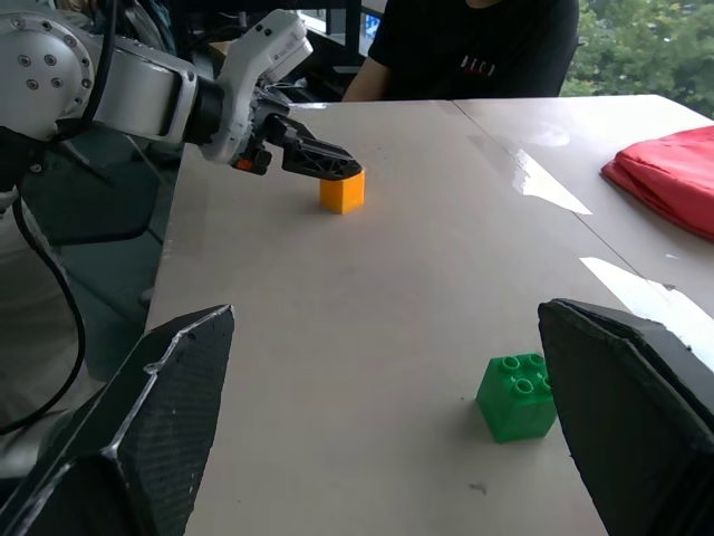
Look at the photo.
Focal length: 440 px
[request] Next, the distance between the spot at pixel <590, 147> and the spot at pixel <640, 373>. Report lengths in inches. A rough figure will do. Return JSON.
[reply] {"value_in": 23}
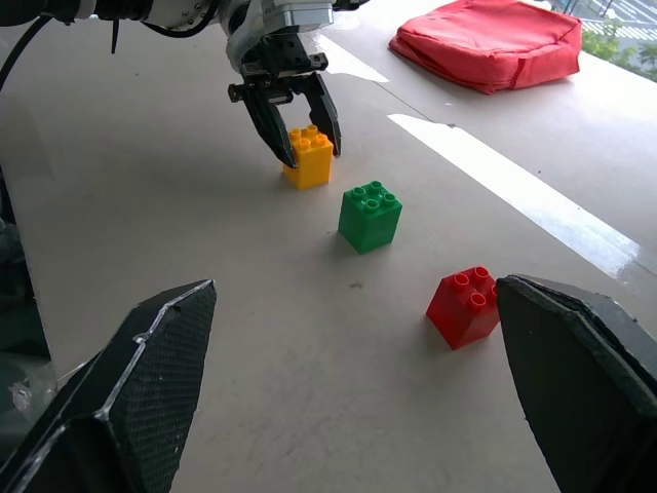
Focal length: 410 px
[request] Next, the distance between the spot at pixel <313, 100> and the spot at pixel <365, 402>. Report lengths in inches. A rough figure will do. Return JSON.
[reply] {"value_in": 10}
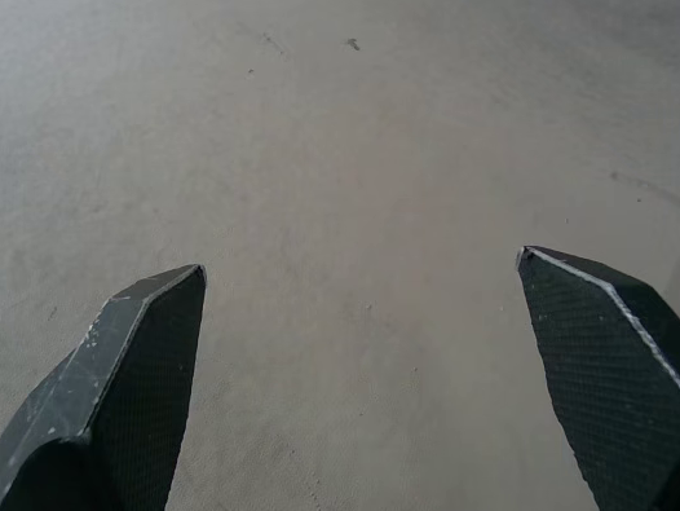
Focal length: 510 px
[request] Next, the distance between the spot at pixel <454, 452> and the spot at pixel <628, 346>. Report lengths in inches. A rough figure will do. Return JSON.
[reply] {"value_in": 3}
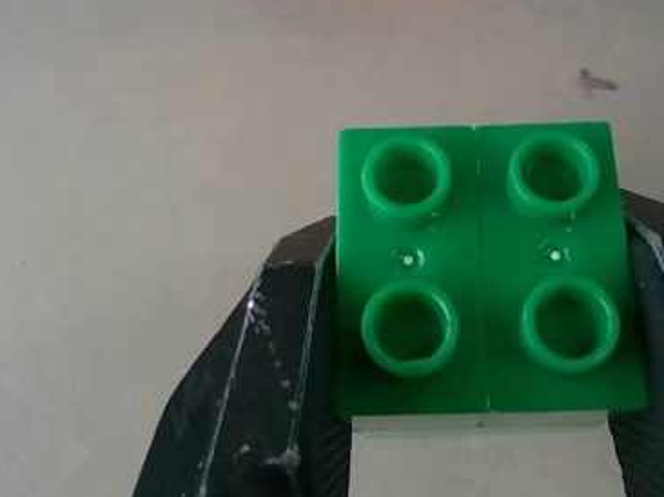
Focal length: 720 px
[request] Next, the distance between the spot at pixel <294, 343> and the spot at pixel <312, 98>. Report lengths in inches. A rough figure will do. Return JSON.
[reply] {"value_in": 3}
